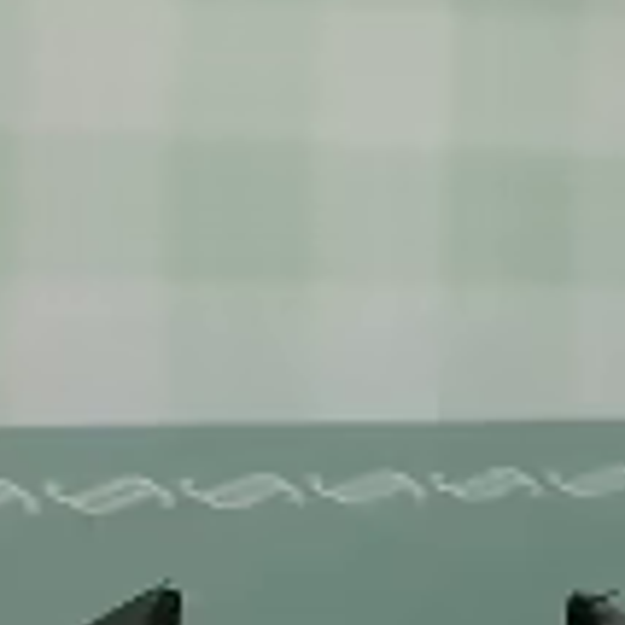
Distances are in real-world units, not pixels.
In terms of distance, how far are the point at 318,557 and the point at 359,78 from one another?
13.2cm

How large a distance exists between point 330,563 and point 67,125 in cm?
13.6

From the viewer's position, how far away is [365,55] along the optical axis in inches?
15.45

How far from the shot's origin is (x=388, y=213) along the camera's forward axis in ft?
1.283

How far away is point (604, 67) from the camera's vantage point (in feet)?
1.334

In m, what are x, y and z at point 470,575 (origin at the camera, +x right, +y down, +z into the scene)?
(0.044, 0.074, 0.388)

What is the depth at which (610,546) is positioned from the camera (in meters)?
0.398

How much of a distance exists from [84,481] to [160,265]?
0.198ft

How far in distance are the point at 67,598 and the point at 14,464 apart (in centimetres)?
3.7

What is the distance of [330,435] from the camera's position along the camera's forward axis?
38.4cm

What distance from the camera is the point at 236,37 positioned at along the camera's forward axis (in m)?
0.385

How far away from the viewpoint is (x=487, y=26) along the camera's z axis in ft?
1.312

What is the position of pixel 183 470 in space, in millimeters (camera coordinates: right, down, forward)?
(-34, 42, 374)

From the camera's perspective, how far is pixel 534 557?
393 mm

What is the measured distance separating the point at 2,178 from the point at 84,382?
5.6 centimetres

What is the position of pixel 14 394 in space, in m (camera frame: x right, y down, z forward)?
(-0.077, 0.021, 0.367)

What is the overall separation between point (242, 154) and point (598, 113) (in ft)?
0.342

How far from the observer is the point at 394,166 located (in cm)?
39.2
